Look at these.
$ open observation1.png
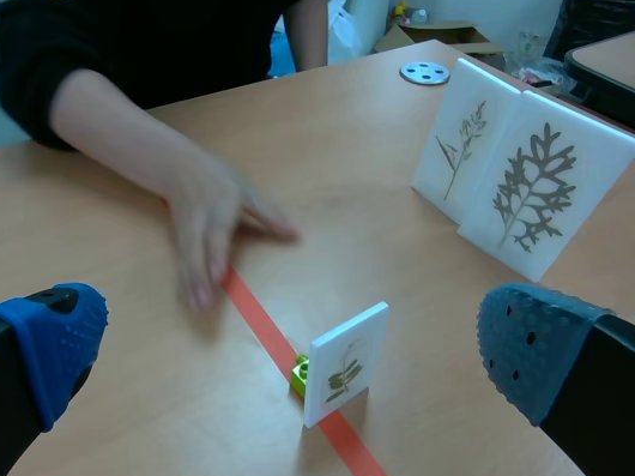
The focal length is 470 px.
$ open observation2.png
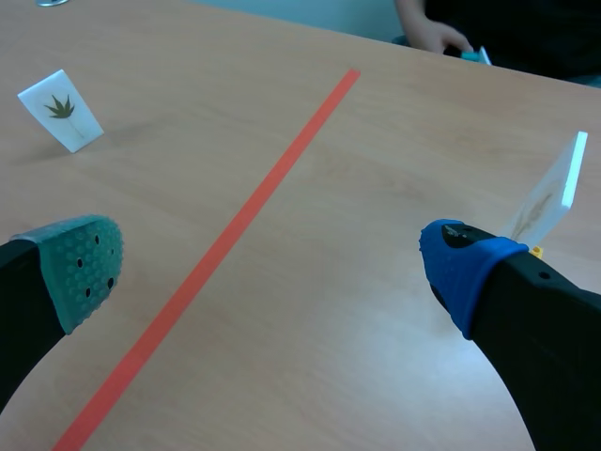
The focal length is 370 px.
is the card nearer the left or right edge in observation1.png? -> right
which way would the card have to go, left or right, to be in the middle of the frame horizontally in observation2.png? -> right
